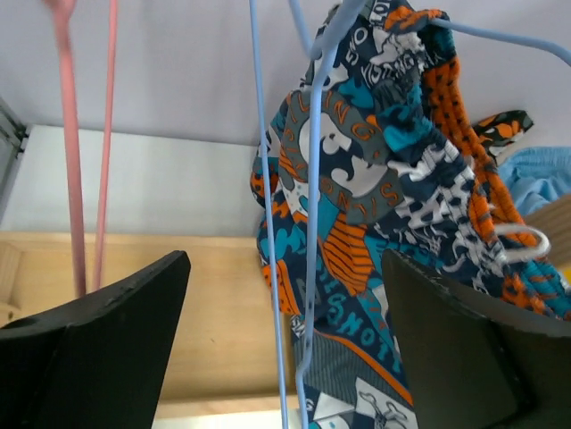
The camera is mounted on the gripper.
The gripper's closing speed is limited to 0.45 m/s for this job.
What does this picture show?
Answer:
A multicoloured printed piece of clothing hangs near a pale wall, with thin coloured hanger-like frames in front and two dark gripper fingers at the bottom.
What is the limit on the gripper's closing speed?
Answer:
0.45 m/s
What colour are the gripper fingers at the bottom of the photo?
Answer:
Black
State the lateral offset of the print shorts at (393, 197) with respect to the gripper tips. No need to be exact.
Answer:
right: 8 cm
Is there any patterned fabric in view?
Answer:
Yes, there is.
